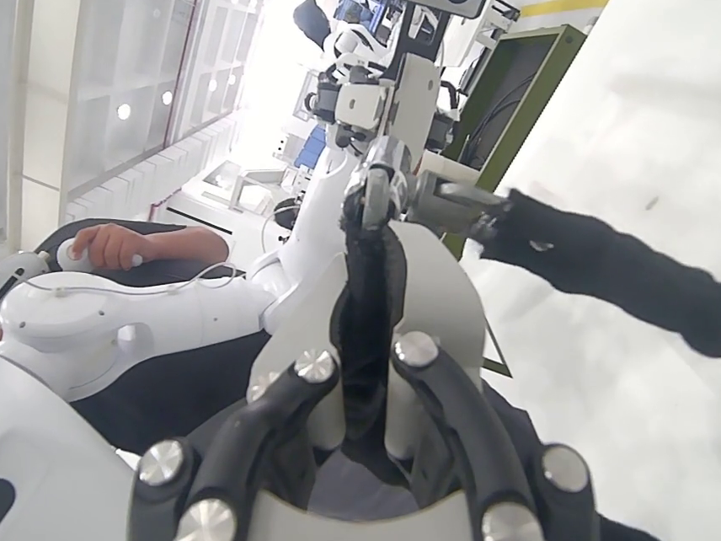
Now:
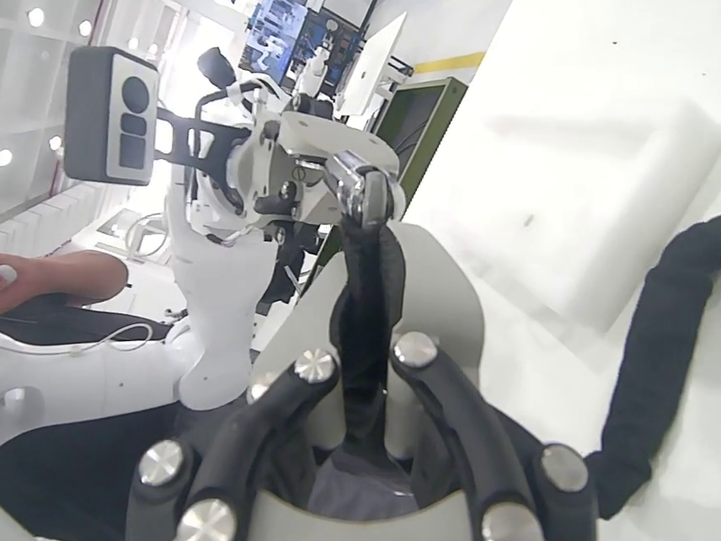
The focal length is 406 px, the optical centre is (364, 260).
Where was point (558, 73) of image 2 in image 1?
[705, 23]
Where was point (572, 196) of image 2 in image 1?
[712, 178]
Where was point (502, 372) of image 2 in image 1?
[600, 371]
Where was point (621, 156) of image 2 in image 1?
out of view
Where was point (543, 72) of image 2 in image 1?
[686, 20]
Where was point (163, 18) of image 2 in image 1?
out of view
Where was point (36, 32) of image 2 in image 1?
out of view
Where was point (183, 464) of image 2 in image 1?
on the gripper
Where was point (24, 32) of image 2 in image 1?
out of view
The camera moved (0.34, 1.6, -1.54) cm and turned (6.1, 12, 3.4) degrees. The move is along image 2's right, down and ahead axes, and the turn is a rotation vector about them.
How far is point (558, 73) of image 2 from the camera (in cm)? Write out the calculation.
In image 1: (705, 23)
Lens distortion: too large to triangulate
Estimated depth ≈ 43.9 cm
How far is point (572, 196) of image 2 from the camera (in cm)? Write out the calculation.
In image 1: (712, 178)
Lens distortion: too large to triangulate
Estimated depth ≈ 34.7 cm
